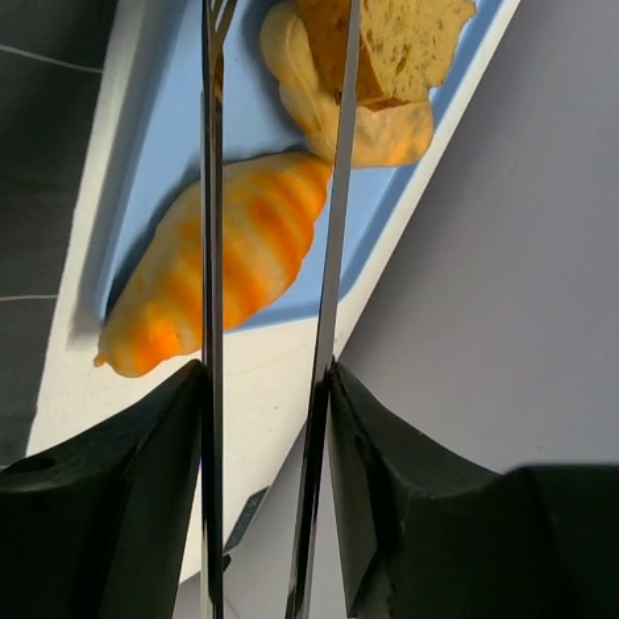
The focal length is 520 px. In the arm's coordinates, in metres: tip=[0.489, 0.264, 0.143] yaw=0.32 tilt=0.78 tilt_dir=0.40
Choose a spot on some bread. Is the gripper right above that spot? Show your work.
Bread: at (411, 25)
Spot straight below the gripper: (65, 196)
Gap right in the image ≈ 0.134 m
Gap up in the image ≈ 0.047 m
Image right, in the arm's axes = (cos(yaw), sin(yaw)) = (cos(0.32), sin(0.32)) = (0.949, 0.315)
Image up, in the arm's axes = (-sin(yaw), cos(yaw)) = (-0.315, 0.949)
Move = gap right × image right + gap up × image up = 0.134 × (0.949, 0.315) + 0.047 × (-0.315, 0.949) = (0.112, 0.087) m
Goal = tip + move = (0.489, 0.264) + (0.112, 0.087) = (0.601, 0.351) m
Length of the move = √(0.112² + 0.087²) = 0.142 m
Lined up (within 0.02 m)? 0.142 ≥ 0.02, so no
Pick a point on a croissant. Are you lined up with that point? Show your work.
Croissant: at (274, 194)
Spot straight below the gripper: (65, 196)
Gap right in the image ≈ 0.080 m
Gap up in the image ≈ -0.019 m
Image right, in the arm's axes = (cos(yaw), sin(yaw)) = (cos(0.32), sin(0.32)) = (0.949, 0.315)
Image up, in the arm's axes = (-sin(yaw), cos(yaw)) = (-0.315, 0.949)
Move = gap right × image right + gap up × image up = 0.080 × (0.949, 0.315) + (-0.019) × (-0.315, 0.949) = (0.082, 0.007) m
Goal = tip + move = (0.489, 0.264) + (0.082, 0.007) = (0.571, 0.271) m
Length of the move = √(0.082² + 0.007²) = 0.082 m
Lined up (within 0.02 m)? 0.082 ≥ 0.02, so no
